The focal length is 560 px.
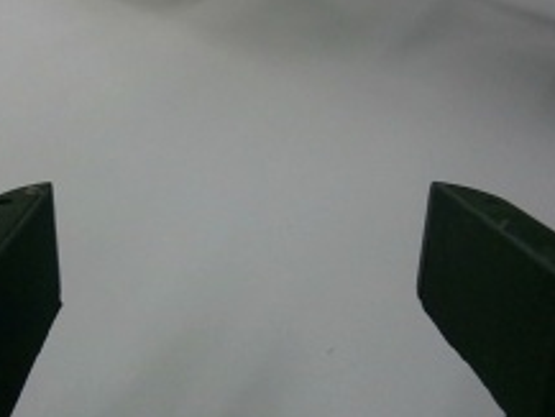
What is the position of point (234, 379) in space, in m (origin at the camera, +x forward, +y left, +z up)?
(0.187, 0.015, -0.057)

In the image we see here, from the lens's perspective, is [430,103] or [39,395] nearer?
[39,395]

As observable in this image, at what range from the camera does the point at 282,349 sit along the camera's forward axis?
0.200 metres

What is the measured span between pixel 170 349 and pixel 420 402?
8.7 centimetres

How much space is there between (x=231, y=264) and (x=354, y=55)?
0.186 m

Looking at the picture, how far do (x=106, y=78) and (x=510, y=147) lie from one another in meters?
0.218

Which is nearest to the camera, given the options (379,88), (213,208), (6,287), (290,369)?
(6,287)

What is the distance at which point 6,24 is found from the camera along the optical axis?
298 mm

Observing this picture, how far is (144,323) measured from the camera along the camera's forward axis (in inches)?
7.59

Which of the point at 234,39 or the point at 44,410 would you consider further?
the point at 234,39

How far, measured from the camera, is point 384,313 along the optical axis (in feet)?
0.725

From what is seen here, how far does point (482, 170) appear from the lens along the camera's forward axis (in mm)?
294

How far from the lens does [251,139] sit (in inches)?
10.75

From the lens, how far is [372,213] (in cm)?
25.6

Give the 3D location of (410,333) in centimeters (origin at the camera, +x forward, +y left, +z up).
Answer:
(21.7, -4.8, -4.6)

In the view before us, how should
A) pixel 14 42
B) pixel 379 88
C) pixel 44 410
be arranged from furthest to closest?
pixel 379 88
pixel 14 42
pixel 44 410

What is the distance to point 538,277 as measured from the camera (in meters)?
0.082

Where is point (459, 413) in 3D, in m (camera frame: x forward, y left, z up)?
(0.200, -0.060, -0.068)

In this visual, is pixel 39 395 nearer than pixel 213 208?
Yes

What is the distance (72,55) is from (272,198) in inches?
5.61

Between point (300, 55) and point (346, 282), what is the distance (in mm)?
163

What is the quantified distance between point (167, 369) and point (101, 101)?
0.148m

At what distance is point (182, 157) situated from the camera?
0.834ft
